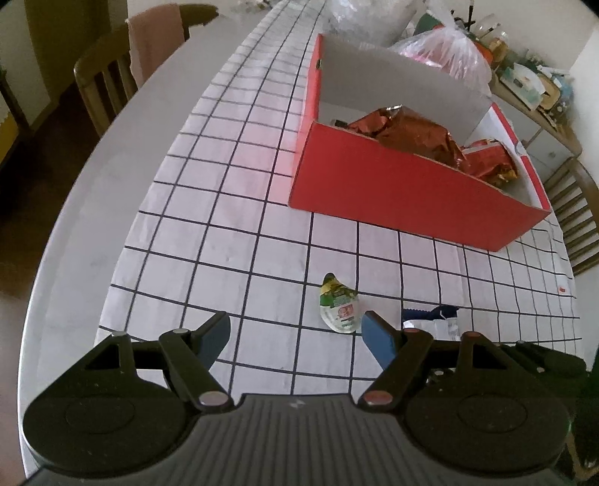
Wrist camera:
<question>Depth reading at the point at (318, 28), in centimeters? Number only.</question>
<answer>53.2</answer>
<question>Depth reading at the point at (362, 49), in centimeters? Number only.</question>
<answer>28.5</answer>
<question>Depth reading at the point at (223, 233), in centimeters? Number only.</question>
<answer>24.7</answer>
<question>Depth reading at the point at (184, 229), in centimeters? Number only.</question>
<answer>24.1</answer>
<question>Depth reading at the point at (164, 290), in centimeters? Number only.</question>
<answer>21.3</answer>
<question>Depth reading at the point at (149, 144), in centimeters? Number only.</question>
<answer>27.9</answer>
